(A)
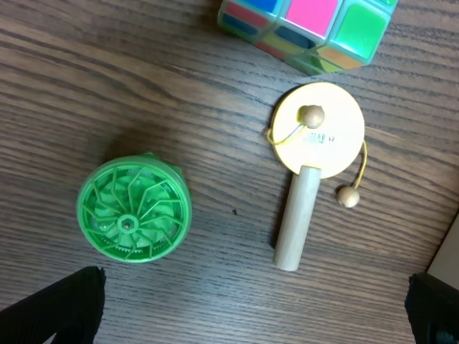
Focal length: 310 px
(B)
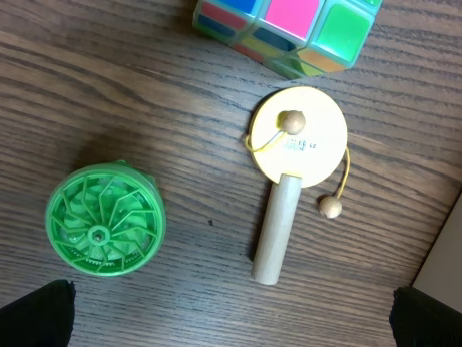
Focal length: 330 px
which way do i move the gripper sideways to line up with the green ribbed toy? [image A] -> left
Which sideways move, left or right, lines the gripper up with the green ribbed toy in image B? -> left
